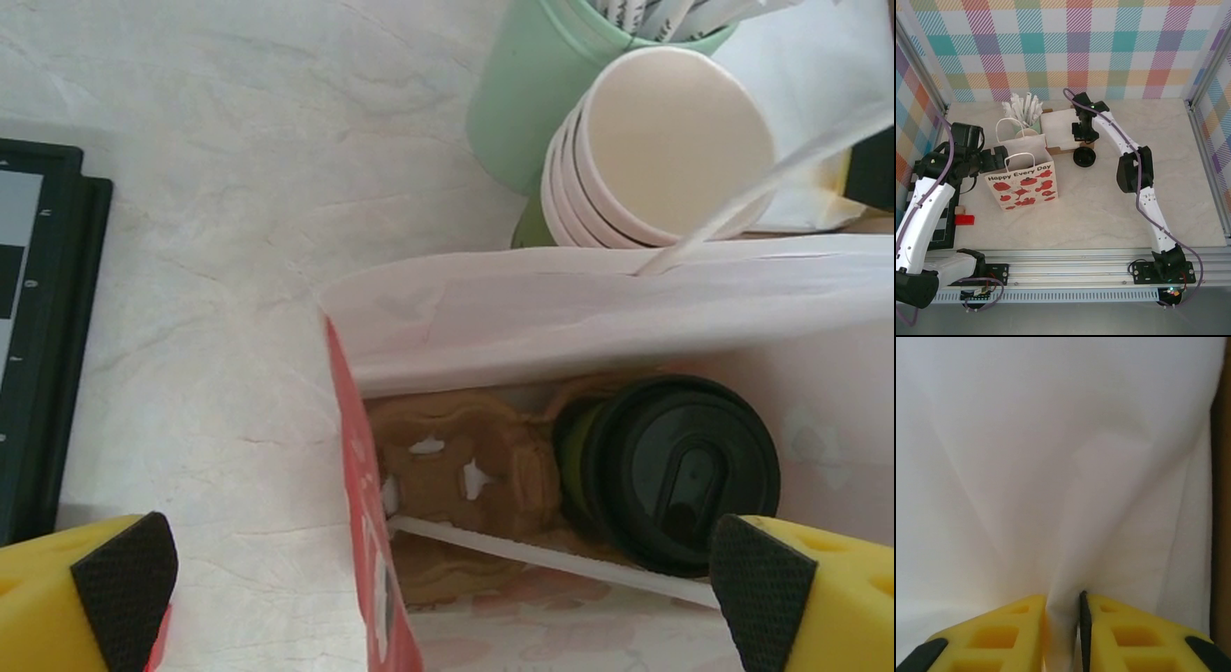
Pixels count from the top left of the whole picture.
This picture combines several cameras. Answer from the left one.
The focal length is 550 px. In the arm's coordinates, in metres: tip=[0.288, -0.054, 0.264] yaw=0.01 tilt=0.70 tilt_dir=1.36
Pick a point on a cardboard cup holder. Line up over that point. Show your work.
Cardboard cup holder: pixel (461, 469)
Going straight down, the gripper lands at: (366, 487)
Offset right in the image: about 0.053 m
Offset up in the image: about 0.010 m
Image right, in the arm's axes = (cos(yaw), sin(yaw)) = (cos(0.01), sin(0.01)) = (1.000, 0.010)
Image up, in the arm's axes = (-sin(yaw), cos(yaw)) = (-0.010, 1.000)
Move = offset right * image right + offset up * image up = 0.053 * (1.000, 0.010) + 0.010 * (-0.010, 1.000) = (0.053, 0.011) m
New position = tip + move = (0.288, -0.054) + (0.053, 0.011) = (0.341, -0.043) m
Length of the move = sqrt(0.053^2 + 0.011^2) = 0.054 m
Lined up before the move (within 0.02 m)? 0.054 >= 0.02, so no
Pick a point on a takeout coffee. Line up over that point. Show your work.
Takeout coffee: pixel (680, 469)
Going straight down, the gripper lands at: (366, 487)
Offset right in the image: about 0.126 m
Offset up in the image: about 0.010 m
Image right, in the arm's axes = (cos(yaw), sin(yaw)) = (cos(0.01), sin(0.01)) = (1.000, 0.010)
Image up, in the arm's axes = (-sin(yaw), cos(yaw)) = (-0.010, 1.000)
Move = offset right * image right + offset up * image up = 0.126 * (1.000, 0.010) + 0.010 * (-0.010, 1.000) = (0.126, 0.011) m
New position = tip + move = (0.288, -0.054) + (0.126, 0.011) = (0.414, -0.043) m
Length of the move = sqrt(0.126^2 + 0.011^2) = 0.126 m
Lined up before the move (within 0.02 m)? 0.126 >= 0.02, so no
